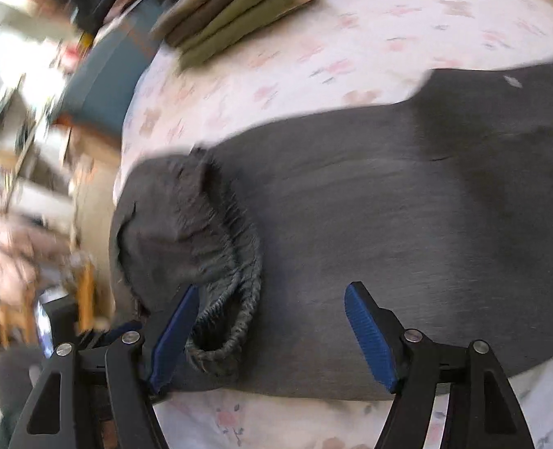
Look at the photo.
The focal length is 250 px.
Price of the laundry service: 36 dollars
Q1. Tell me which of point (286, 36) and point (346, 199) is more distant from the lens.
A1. point (286, 36)

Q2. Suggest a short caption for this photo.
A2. Gripper over a dark grey garment

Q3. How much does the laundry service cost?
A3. The laundry service costs 36 dollars.

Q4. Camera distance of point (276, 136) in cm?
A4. 26.1

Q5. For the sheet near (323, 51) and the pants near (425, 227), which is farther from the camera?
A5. sheet

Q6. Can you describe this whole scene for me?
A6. A dark grey garment lies partly spread out on a pale fabric with a pink floral pattern, with its left end bunched up. A gripper with two blue-padded black fingers reaches in from the bottom, and folded olive-green cloth sits at the top. The area on the left is blurry and cluttered.

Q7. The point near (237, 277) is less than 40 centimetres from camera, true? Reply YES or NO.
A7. YES.

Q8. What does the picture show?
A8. It shows a two-fingered gripper with blue pads above a dark grey piece of clothing on a floral-patterned fabric.

